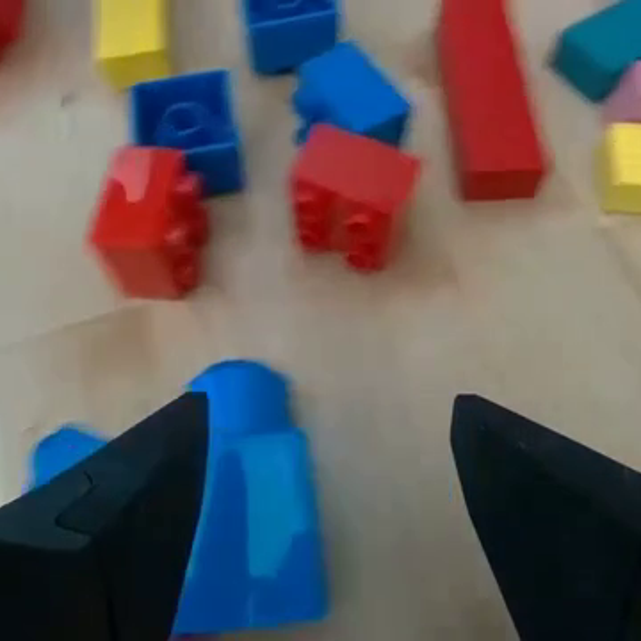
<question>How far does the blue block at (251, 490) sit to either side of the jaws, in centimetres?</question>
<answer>1.7 centimetres left</answer>
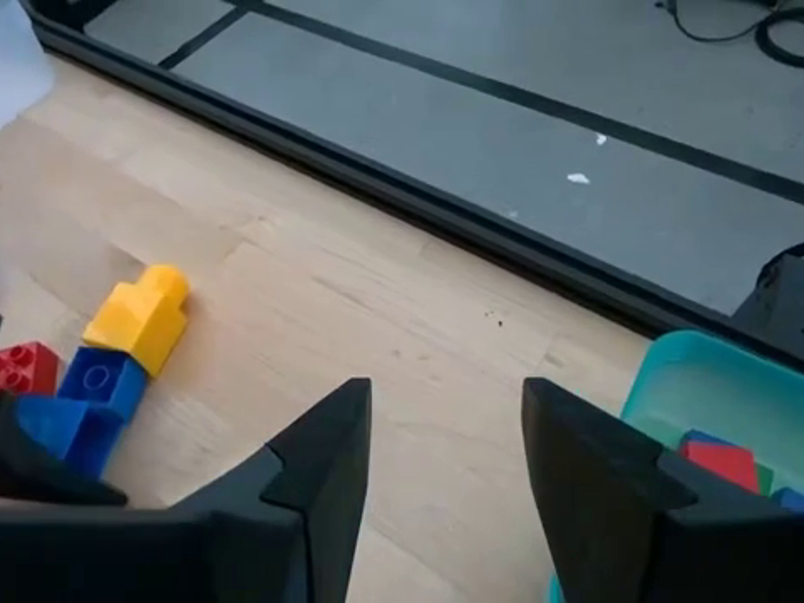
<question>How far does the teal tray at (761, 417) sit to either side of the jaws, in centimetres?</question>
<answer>15.1 centimetres right</answer>
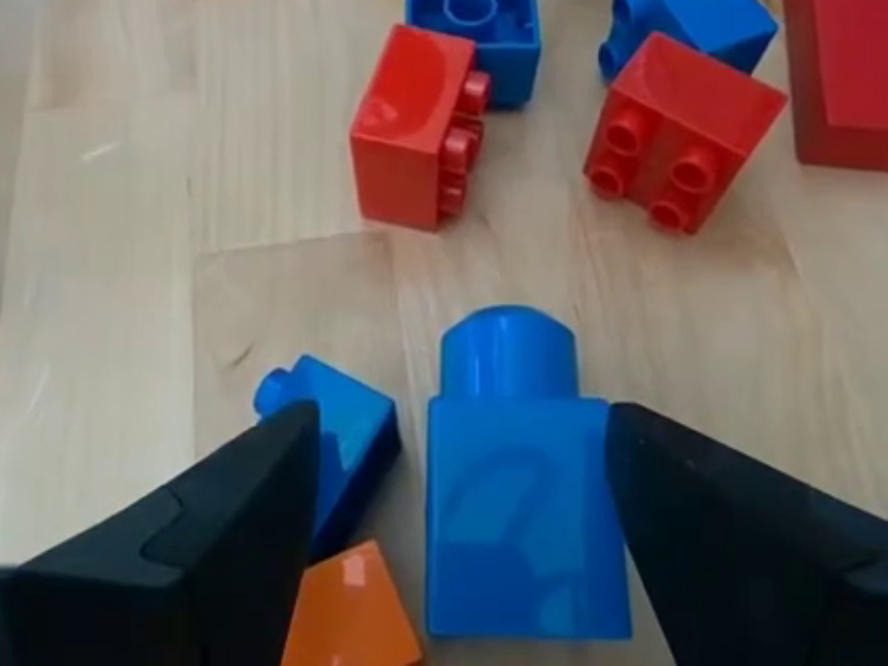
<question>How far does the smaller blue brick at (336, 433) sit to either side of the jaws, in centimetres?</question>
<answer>2.1 centimetres left</answer>
